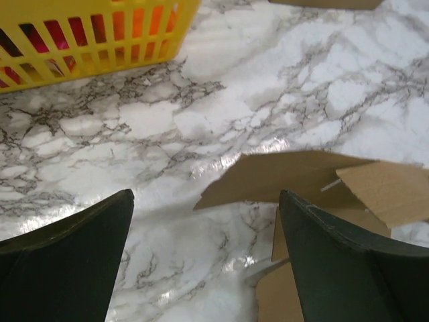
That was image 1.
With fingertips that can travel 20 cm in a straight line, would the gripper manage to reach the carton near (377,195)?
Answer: yep
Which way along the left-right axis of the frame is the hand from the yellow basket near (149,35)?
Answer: right
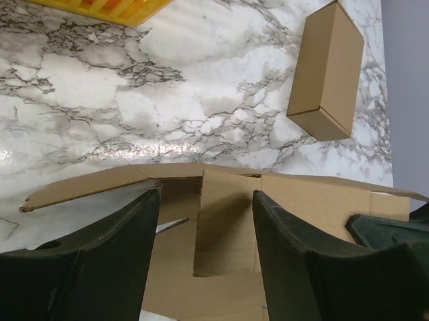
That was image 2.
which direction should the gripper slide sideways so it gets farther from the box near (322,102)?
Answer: left
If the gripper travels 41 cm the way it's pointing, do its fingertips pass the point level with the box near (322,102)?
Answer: yep
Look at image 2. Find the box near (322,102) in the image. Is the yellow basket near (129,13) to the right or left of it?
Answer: left
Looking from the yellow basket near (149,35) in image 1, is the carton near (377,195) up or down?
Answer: down
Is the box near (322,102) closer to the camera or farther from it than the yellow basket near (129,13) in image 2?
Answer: farther
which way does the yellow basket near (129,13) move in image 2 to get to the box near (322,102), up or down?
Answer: down
